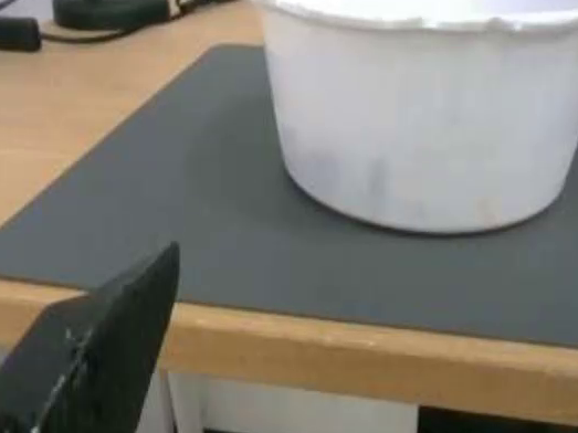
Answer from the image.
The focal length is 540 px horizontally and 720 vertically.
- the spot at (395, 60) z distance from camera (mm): 261
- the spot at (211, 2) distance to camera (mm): 820
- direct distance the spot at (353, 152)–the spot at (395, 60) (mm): 48
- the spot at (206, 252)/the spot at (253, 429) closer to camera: spot at (206, 252)
